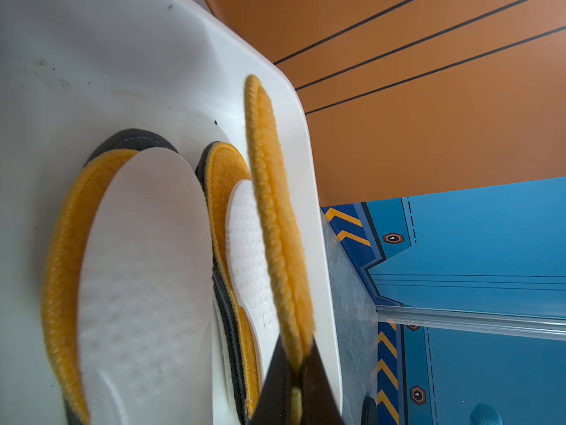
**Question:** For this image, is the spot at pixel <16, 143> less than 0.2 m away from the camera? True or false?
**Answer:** true

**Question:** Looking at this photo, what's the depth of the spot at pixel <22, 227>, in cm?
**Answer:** 12.2

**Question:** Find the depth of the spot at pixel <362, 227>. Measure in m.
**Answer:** 0.526

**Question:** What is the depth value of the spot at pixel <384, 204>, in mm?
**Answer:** 448

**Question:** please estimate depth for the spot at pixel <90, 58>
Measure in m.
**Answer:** 0.141

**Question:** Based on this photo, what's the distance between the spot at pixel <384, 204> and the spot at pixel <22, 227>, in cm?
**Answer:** 45.8

